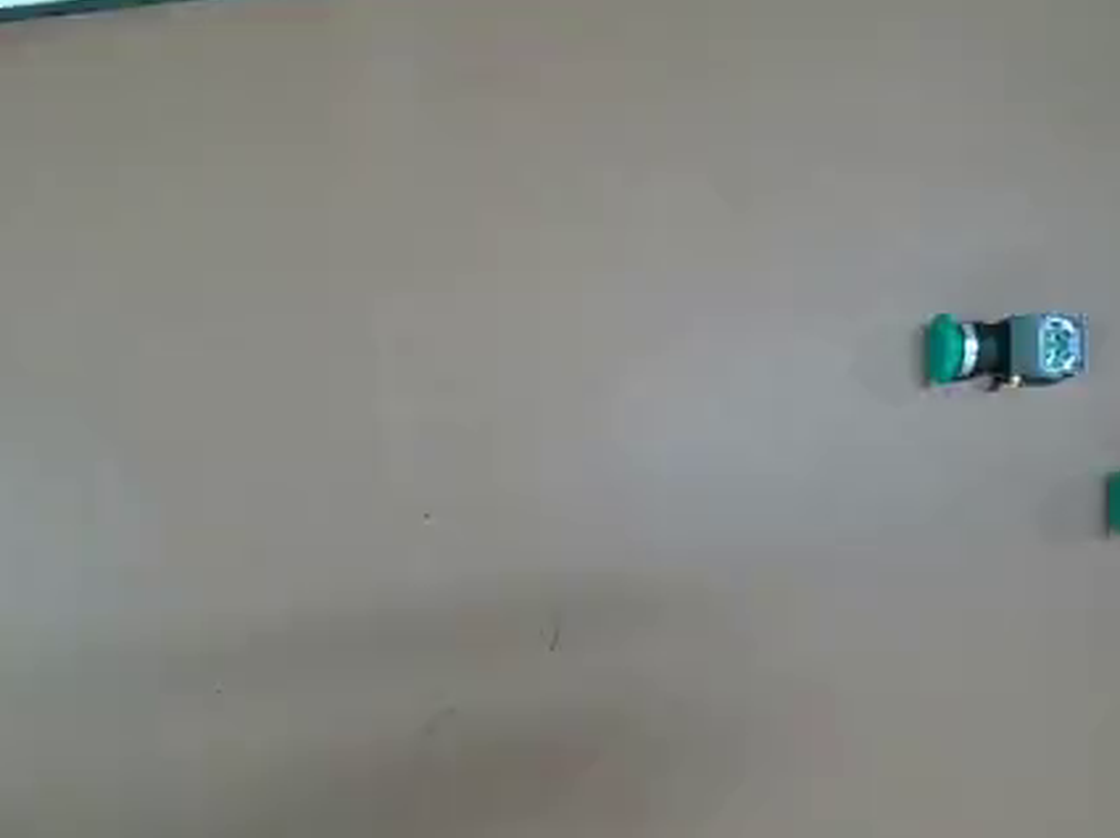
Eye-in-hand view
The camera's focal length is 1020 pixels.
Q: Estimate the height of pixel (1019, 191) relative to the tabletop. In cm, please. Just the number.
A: 0.0
